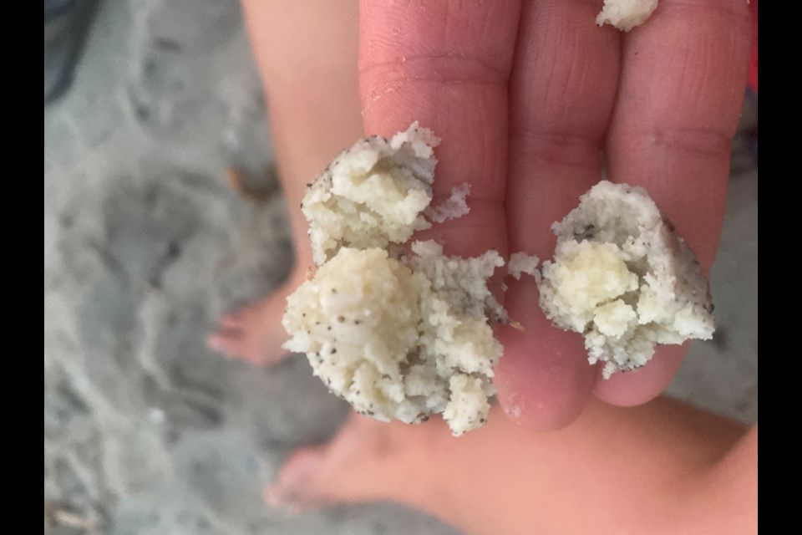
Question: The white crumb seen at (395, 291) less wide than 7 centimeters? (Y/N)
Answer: Y

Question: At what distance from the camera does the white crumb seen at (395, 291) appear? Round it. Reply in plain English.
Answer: Seen from the camera, the white crumb seen at (395, 291) lies at a depth of 13 centimeters.

